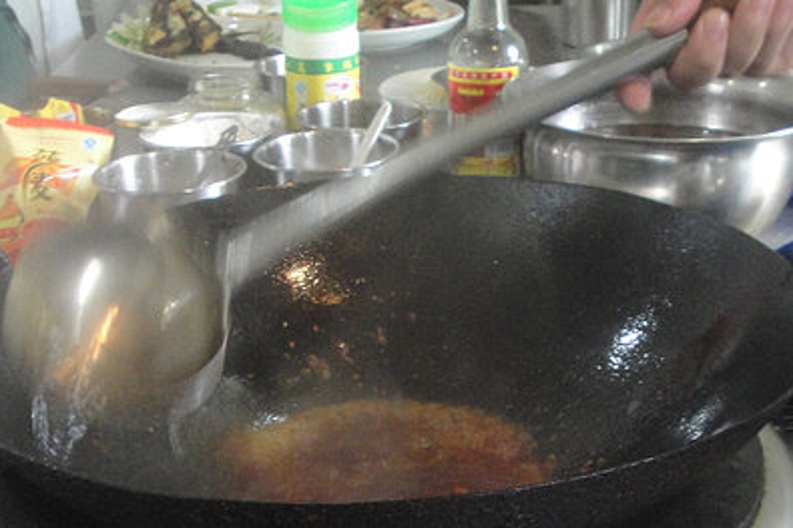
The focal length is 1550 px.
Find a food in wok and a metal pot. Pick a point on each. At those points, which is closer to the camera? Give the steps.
Food in wok: at (378, 454), depth ≈ 75.5 cm
Metal pot: at (474, 336), depth ≈ 84.1 cm
Depths: 75.5 < 84.1
Closer: food in wok
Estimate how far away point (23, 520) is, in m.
0.651
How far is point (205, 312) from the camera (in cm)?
74.3
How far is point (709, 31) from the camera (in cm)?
81.8
